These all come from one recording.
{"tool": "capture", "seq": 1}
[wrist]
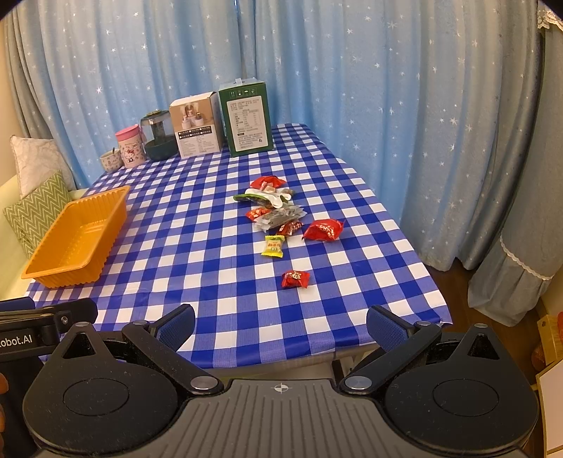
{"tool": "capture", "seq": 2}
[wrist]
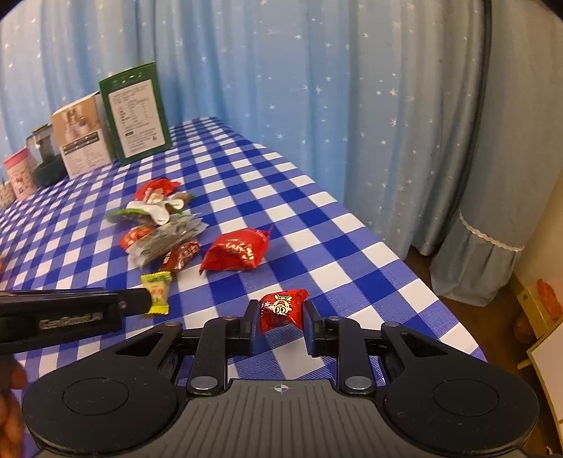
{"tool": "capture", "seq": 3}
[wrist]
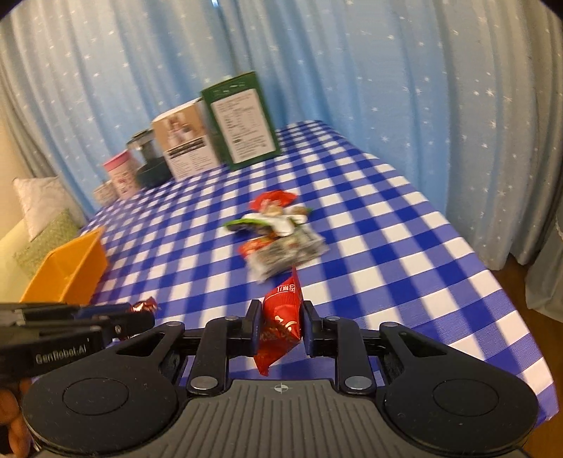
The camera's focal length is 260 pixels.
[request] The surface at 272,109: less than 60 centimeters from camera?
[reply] No.
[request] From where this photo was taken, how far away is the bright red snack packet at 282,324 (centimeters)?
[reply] It's about 12.0 centimeters away.
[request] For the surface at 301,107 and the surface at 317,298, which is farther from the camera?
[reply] It would be the surface at 301,107.
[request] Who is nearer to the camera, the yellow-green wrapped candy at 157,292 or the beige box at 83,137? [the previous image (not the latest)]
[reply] The yellow-green wrapped candy.
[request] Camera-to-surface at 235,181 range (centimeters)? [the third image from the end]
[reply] Close to 60.1 centimeters.
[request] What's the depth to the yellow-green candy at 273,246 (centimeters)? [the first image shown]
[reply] Its depth is about 40.7 centimeters.
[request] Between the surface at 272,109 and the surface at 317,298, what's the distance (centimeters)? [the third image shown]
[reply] It comes to 71.4 centimeters.
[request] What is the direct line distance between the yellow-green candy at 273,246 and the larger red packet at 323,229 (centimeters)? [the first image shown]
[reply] It comes to 8.0 centimeters.
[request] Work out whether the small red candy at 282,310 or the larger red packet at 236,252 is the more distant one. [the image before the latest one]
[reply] The larger red packet, by depth.
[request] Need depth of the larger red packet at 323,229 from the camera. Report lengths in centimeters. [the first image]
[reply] That's 40.1 centimeters.
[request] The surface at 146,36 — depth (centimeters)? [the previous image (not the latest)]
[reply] It's 54.0 centimeters away.
